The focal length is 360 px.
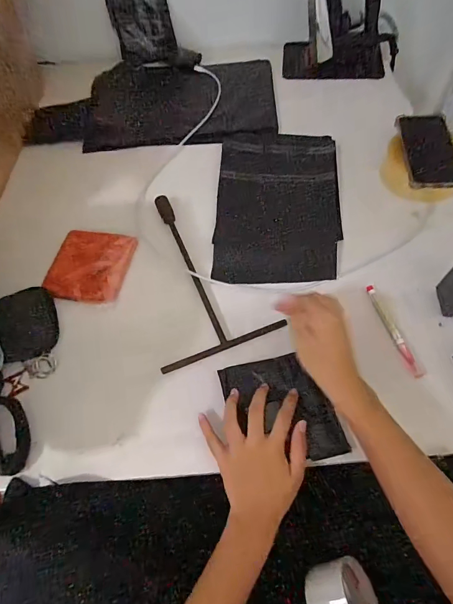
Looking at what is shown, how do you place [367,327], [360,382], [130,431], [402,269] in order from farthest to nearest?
1. [402,269]
2. [367,327]
3. [130,431]
4. [360,382]

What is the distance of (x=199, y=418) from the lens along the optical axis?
0.44 meters

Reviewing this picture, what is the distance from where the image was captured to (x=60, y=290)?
0.54 meters

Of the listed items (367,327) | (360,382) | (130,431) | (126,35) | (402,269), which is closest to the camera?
(360,382)

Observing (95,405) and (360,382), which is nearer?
(360,382)

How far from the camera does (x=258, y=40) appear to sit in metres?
0.85

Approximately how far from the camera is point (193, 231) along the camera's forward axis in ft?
1.91

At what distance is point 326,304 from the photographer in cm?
41.1

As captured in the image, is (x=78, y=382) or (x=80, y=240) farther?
(x=80, y=240)

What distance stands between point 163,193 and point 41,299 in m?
0.26

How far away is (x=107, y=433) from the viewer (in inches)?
17.46

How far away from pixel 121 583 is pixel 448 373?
1.482 feet

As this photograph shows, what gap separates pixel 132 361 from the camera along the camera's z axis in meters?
0.48

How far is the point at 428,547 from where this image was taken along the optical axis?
0.32 m

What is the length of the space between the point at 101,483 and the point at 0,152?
0.60 m

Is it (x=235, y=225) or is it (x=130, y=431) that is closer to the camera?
(x=130, y=431)

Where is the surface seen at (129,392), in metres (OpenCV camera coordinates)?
(-0.125, 0.116, 0.462)

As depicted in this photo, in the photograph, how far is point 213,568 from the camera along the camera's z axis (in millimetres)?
353

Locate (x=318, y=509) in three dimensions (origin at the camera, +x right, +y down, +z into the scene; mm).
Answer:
(124, 279, 485)

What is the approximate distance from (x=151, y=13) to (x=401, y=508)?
982 mm

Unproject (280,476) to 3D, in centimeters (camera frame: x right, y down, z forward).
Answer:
(5.9, 18.9, 39.0)

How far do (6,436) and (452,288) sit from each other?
59.3 centimetres

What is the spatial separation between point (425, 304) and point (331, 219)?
18.6cm
